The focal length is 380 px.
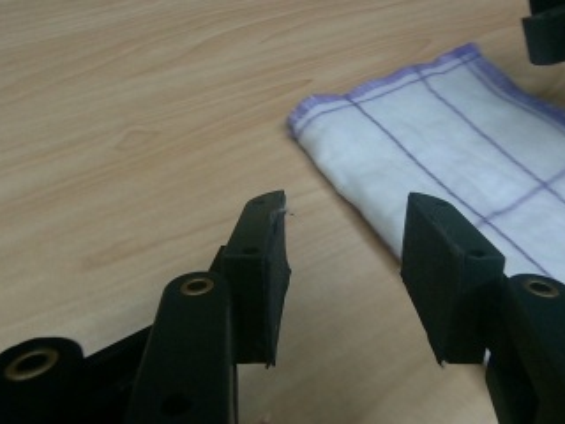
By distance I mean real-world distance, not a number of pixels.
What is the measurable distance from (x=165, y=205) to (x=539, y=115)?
198mm

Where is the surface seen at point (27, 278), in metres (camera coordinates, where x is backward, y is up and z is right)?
(-0.150, -0.025, -0.095)

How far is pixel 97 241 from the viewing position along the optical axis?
0.159m

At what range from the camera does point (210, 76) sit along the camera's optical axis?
223 millimetres

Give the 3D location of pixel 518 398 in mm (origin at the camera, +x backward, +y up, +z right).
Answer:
(-59, -30, 38)

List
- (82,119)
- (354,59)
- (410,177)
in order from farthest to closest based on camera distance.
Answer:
(354,59), (82,119), (410,177)

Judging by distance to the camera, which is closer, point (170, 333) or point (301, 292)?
point (170, 333)

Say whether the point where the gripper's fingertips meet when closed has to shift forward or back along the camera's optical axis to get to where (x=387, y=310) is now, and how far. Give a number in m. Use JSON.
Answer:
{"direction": "forward", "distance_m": 0.032}

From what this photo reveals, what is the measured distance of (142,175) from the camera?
0.589ft

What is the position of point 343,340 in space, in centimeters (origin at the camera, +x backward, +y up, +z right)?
(-13.7, -4.6, 2.2)

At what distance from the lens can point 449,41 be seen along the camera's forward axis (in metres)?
0.255

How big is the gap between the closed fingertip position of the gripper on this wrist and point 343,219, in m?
0.056

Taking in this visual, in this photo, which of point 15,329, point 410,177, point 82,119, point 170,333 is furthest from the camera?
point 82,119

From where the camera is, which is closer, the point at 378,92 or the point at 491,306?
the point at 491,306

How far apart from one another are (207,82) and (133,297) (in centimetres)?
13.0

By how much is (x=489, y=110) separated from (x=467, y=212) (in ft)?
0.263

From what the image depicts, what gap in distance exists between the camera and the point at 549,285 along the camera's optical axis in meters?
0.064

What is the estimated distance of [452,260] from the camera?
0.070 metres

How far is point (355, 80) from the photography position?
226 millimetres

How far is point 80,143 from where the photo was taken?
0.190 metres

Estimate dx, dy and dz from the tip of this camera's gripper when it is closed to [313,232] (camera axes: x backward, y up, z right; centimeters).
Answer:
(-5.1, -0.1, -0.5)

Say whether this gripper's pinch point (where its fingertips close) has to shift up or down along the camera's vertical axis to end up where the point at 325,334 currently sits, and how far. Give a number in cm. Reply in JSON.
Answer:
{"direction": "down", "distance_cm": 3.7}

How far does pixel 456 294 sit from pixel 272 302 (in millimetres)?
35

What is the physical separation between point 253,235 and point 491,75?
216mm

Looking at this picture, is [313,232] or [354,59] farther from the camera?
[354,59]

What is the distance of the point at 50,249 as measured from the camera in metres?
0.157
